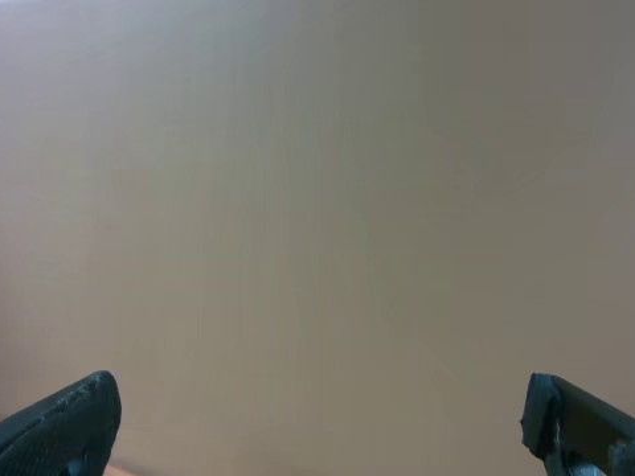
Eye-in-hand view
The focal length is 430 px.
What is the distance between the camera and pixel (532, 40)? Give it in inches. 16.6 in.
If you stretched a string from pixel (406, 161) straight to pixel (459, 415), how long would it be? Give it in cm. 30.1 cm.
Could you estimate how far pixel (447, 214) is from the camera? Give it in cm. 47.3 cm.
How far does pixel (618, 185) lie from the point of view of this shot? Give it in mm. 404 mm.
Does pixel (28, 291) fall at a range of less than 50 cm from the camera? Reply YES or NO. NO.
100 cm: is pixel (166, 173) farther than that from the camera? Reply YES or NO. NO.
